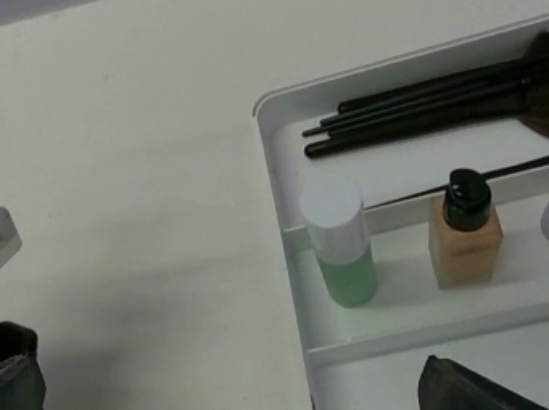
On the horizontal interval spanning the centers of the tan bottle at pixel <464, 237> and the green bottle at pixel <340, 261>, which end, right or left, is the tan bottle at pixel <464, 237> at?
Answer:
right
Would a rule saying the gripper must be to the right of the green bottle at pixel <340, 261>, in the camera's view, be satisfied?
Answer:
no
